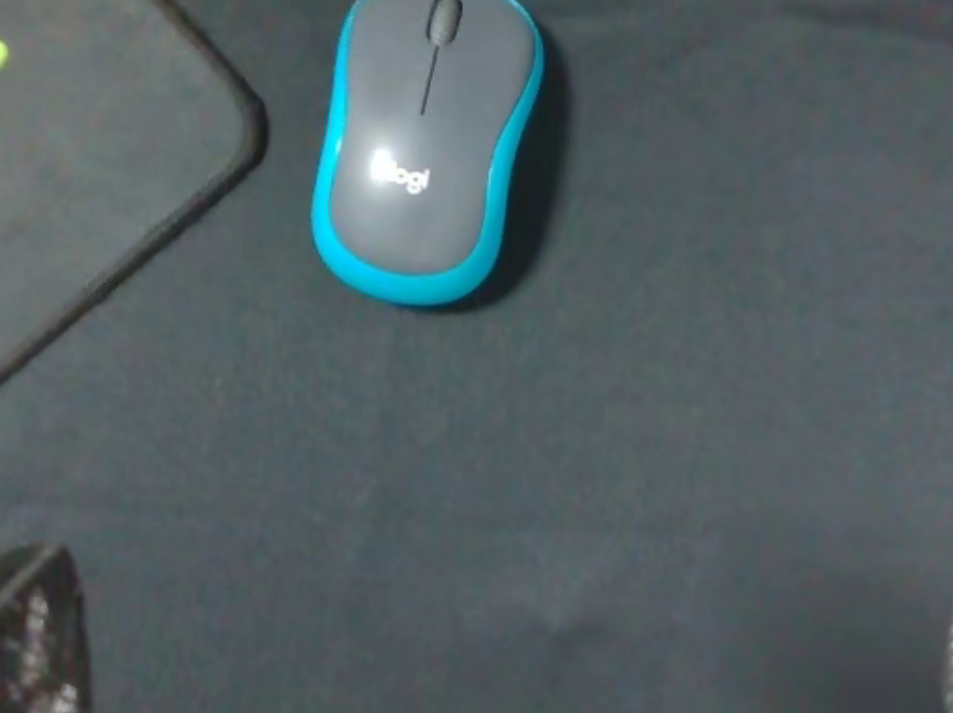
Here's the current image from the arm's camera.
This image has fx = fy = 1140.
Robot: what's my move to the mouse @ 427,137 in my own frame, on all axes?
Answer: 11 mm left, 3 mm up and 205 mm forward
